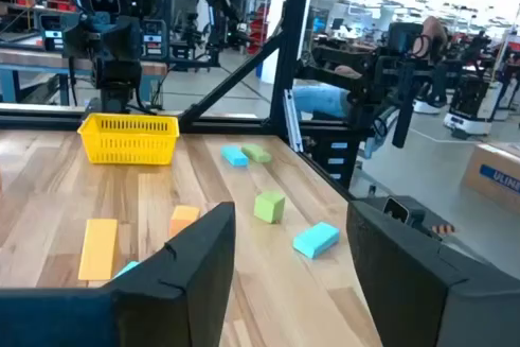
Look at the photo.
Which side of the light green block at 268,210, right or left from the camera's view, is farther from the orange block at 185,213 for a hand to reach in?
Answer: right
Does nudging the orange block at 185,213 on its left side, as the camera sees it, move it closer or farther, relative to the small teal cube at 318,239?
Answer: closer
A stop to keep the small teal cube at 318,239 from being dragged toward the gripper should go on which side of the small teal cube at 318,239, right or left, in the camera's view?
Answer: left
